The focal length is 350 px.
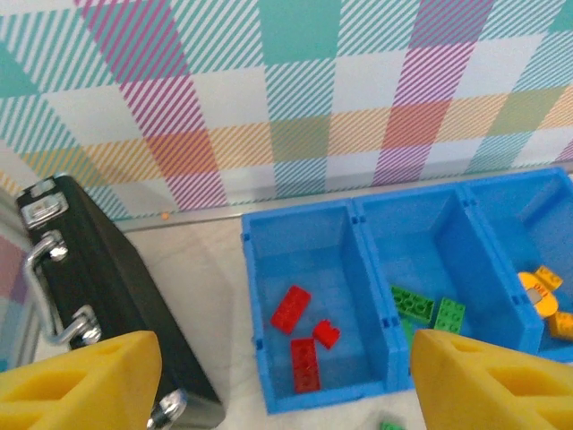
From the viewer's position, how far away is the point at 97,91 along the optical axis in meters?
0.414

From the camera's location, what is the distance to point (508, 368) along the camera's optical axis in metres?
0.069

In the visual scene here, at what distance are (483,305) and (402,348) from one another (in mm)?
154

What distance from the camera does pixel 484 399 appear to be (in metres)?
0.061

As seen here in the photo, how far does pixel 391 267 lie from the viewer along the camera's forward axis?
539 mm

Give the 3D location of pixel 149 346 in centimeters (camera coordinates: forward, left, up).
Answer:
(8.7, 3.3, -3.2)

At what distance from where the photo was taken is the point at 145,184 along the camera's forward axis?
0.565m

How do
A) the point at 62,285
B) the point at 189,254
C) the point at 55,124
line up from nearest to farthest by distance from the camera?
the point at 62,285
the point at 55,124
the point at 189,254

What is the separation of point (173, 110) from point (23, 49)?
161mm

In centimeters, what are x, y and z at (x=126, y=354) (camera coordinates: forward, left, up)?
(7.5, 3.3, -3.0)

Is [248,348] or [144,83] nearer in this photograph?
[144,83]

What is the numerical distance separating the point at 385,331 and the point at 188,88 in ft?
1.196

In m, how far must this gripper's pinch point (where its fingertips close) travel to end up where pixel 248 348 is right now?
0.425

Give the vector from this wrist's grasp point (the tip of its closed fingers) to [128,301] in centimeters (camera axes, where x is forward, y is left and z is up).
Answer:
(21.7, 13.6, -4.0)

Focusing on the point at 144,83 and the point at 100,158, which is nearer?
the point at 144,83

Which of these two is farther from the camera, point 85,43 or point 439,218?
point 439,218

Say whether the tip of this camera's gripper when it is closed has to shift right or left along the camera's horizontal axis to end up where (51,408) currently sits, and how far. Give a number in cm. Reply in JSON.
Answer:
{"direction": "left", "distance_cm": 3.8}

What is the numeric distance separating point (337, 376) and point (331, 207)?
0.224 meters

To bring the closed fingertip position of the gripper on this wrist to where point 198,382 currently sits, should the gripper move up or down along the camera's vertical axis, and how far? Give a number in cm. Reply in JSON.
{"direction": "down", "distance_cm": 13.9}

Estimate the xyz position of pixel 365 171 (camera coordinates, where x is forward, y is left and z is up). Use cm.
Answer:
(61.1, -14.6, 7.7)

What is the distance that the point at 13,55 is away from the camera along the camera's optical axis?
36.7 cm

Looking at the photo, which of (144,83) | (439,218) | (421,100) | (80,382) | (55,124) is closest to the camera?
(80,382)

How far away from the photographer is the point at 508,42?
1.423ft

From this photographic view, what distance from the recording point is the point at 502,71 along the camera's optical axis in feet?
1.538

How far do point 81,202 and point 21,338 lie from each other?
32.2 cm

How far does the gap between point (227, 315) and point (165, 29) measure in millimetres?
375

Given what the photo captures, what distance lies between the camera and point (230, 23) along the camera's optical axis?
36.9 cm
